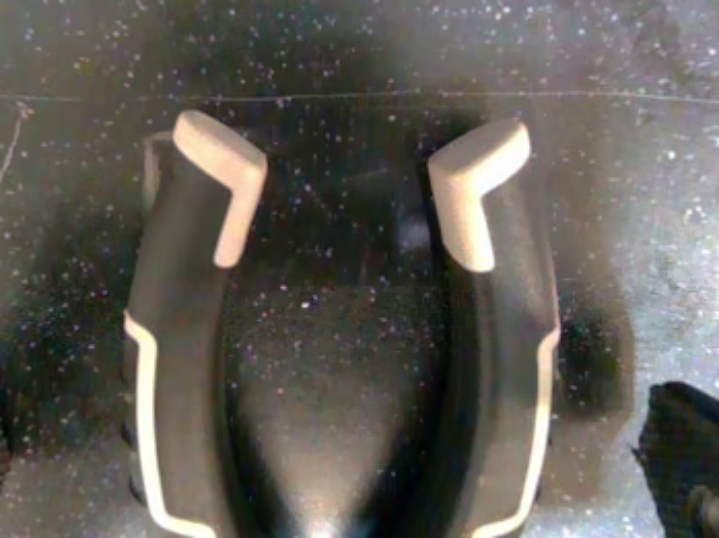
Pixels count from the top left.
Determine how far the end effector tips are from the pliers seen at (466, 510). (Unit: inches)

0.9 inches

